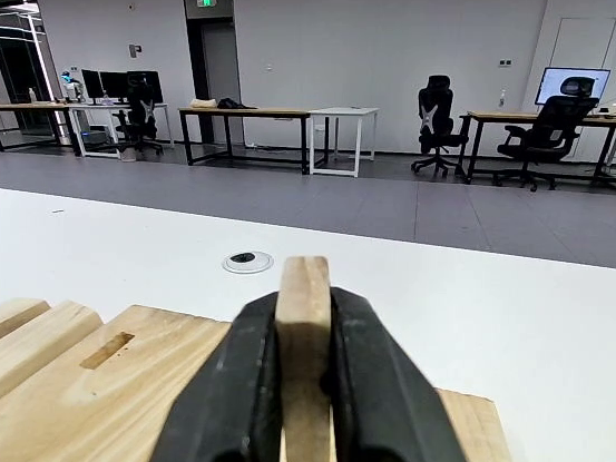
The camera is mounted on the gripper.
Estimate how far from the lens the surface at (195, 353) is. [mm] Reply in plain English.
170 millimetres, roughly.

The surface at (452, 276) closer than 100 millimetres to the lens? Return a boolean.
False

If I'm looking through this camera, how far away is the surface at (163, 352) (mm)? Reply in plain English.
Roughly 172 millimetres from the viewpoint.

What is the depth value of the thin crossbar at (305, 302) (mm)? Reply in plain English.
I'd say 77 millimetres.

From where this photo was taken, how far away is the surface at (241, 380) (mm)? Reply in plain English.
Somewhere near 59 millimetres.

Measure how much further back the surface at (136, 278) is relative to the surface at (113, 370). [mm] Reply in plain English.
161 millimetres behind.

